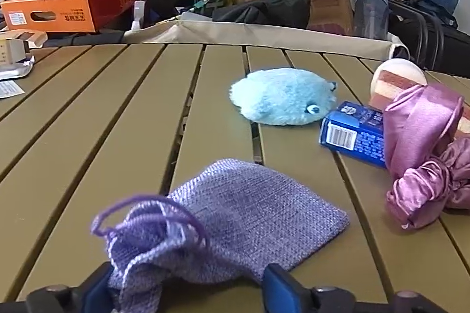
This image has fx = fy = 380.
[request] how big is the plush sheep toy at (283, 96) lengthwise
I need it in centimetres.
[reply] 9.1
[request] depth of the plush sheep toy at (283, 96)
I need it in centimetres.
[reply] 28.9
